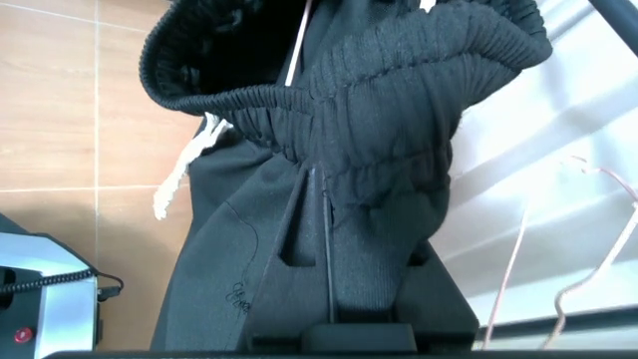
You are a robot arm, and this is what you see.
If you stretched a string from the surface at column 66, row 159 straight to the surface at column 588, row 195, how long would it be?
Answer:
About 144.1 cm apart.
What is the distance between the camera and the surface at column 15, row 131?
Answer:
About 103.5 cm from the camera.
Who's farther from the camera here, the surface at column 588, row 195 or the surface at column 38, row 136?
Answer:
The farther one is the surface at column 38, row 136.
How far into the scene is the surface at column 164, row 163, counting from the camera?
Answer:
125.1 cm from the camera.
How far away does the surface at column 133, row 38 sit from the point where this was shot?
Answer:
Roughly 140.4 cm.
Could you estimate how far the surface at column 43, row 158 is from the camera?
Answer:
I'd say 104.2 cm.
